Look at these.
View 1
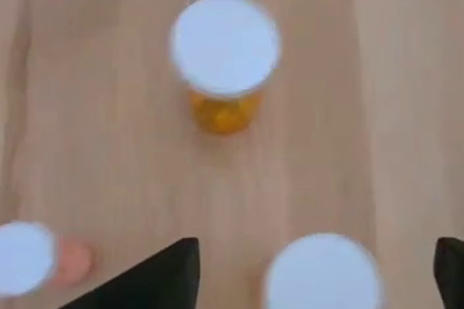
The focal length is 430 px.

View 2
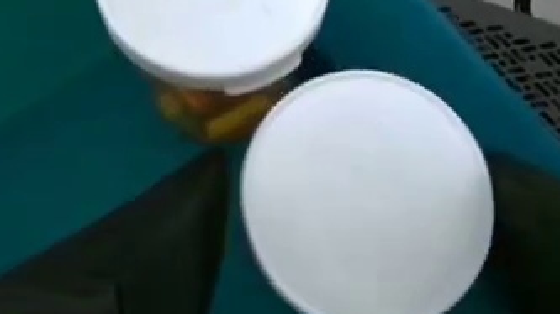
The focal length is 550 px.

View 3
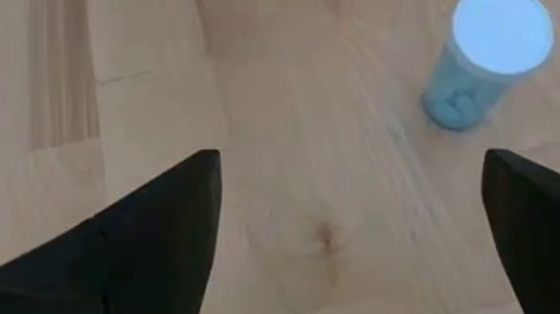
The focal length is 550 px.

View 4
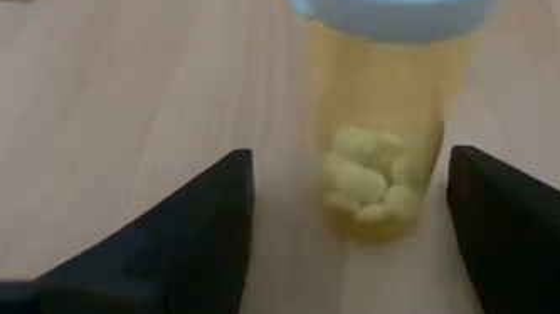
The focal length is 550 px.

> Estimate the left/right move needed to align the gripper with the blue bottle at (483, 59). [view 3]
That's 36 mm right.
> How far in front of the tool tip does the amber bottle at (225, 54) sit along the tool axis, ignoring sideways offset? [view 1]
Something like 86 mm.
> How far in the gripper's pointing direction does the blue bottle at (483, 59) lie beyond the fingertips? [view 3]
About 36 mm.
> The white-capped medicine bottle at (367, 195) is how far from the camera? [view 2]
Roughly 86 mm from the viewpoint.
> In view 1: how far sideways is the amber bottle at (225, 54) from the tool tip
Close to 31 mm left.
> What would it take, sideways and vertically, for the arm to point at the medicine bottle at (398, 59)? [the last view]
You'd go 1 mm right and 36 mm up.
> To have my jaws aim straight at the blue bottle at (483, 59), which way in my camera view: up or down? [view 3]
Direction: up.
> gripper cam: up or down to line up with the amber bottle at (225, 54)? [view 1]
The gripper should go up.
